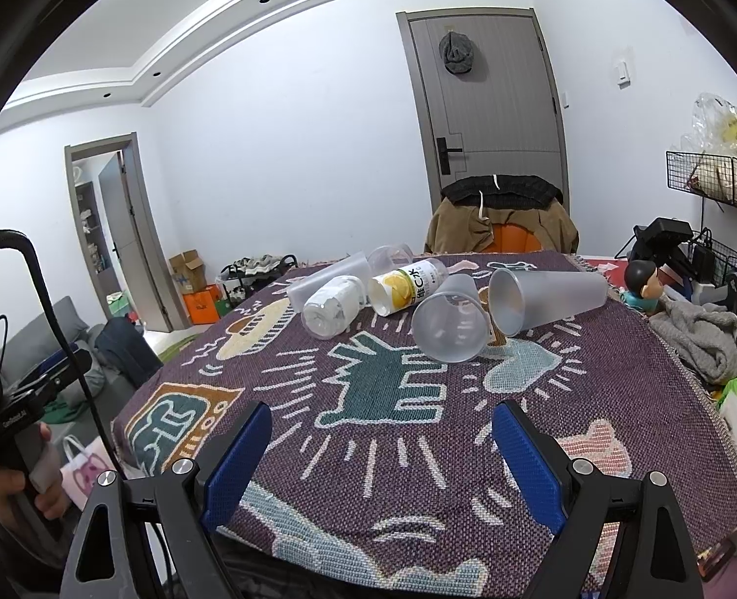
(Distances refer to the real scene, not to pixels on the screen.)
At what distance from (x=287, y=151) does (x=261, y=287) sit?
3.299 ft

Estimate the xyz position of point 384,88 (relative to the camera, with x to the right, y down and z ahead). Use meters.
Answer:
(0.086, -1.312, 1.544)

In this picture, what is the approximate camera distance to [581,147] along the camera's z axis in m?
1.159

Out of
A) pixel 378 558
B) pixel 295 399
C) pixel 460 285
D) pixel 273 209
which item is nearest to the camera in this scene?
pixel 378 558

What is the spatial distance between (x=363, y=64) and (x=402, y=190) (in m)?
0.913

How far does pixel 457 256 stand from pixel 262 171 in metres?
1.843

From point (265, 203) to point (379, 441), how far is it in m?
2.173

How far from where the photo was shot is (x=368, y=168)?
1807mm

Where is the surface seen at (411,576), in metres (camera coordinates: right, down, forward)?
(0.025, 0.174, 0.129)

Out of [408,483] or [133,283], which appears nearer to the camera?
[408,483]

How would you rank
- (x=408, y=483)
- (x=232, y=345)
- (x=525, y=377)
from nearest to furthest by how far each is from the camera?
(x=408, y=483) < (x=525, y=377) < (x=232, y=345)

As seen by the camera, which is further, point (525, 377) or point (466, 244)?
point (466, 244)

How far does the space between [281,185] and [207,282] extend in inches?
49.56

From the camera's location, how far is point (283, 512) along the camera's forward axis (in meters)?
0.192

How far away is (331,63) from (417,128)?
0.754 meters

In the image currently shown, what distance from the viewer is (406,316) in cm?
46.3

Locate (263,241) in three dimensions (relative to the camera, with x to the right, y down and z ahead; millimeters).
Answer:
(-817, -459, 2237)

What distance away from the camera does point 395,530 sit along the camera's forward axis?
166mm

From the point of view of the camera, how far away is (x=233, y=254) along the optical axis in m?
2.368

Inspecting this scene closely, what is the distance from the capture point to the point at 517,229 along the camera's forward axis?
105.7cm

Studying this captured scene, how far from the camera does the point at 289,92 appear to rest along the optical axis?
1.678 m

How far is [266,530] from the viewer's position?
0.175 metres

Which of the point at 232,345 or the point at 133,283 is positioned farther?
the point at 133,283
